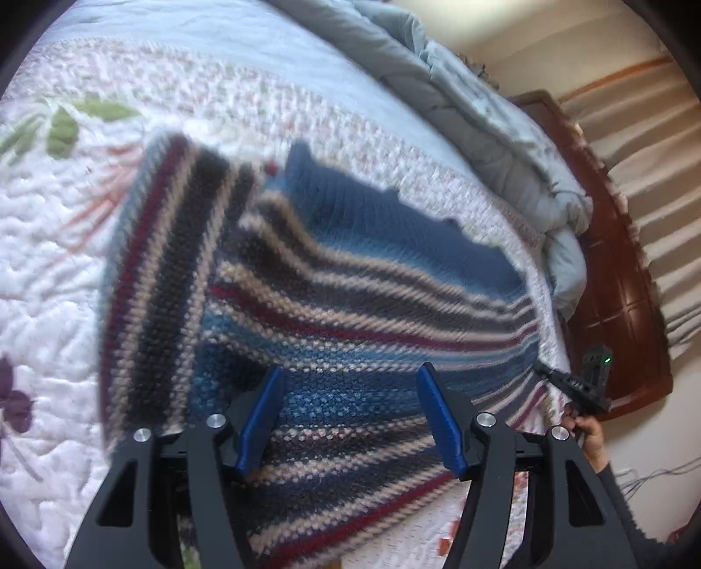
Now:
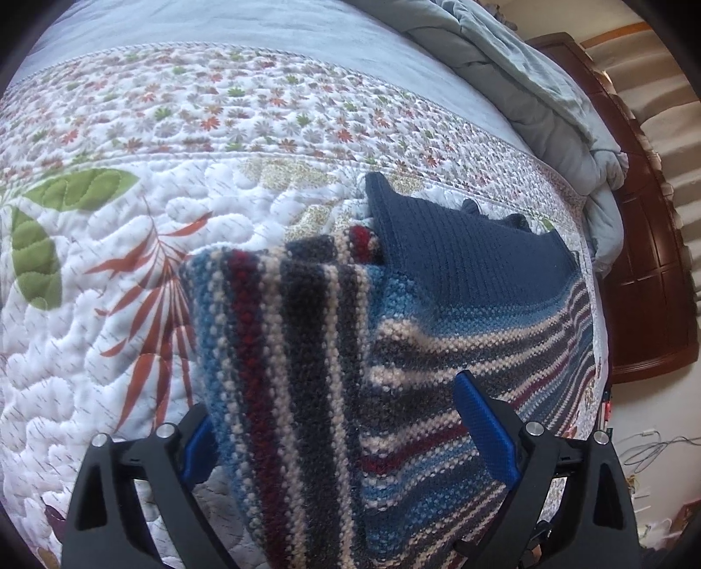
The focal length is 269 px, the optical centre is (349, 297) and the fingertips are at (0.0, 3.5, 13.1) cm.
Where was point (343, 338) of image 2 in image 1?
[232, 209]
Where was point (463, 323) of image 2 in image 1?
[352, 245]
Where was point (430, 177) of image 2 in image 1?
[359, 168]
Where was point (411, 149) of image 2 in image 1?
[347, 147]
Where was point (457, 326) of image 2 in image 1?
[343, 244]
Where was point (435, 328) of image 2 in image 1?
[313, 230]
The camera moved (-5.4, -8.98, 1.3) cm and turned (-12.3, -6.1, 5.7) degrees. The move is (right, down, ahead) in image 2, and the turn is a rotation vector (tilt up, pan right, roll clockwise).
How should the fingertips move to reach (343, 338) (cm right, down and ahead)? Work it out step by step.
Match in image 1: (232, 209)
Lens distortion: too large to triangulate
Depth ≈ 10.5 cm
Right of the camera = (x - centre x) * depth / focal length = (343 - 349) * 10.5 / 269 = -0.2 cm
Down from the camera = (y - centre y) * depth / focal length = (338 - 297) * 10.5 / 269 = 1.6 cm
From the fingertips = (right, down, depth) - fingertips = (-0.2, 1.6, 10.5) - (0.0, 3.5, 13.1) = (-0.2, -1.9, -2.6) cm
Would the fingertips close on that exact spot? no
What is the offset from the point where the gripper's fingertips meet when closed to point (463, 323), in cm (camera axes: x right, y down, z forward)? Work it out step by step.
Match in image 1: (352, 245)
Lens distortion: small
Without the rotation = (352, 245) rotated by (12.3, 6.1, -5.7) degrees = (373, 179)
Parallax in y = 179 - 323 = -144 px
Pixels from centre = 179 - 297 = -118 px
Depth = (focal length * move down - pixels from centre * move ahead) / parallax = (269 * (-8.98) - (-118) * 1.3) / (-144) = (-2415.62 - (-153.4)) / (-144) = -2262.22 / (-144) = 15.7 cm
Right of the camera ≈ 7.2 cm
Down from the camera ≈ 1.6 cm
From the fingertips = (right, down, depth) - fingertips = (7.2, 1.6, 15.7) - (0.0, 3.5, 13.1) = (7.2, -1.9, 2.6) cm
Would the fingertips close on that exact spot? no
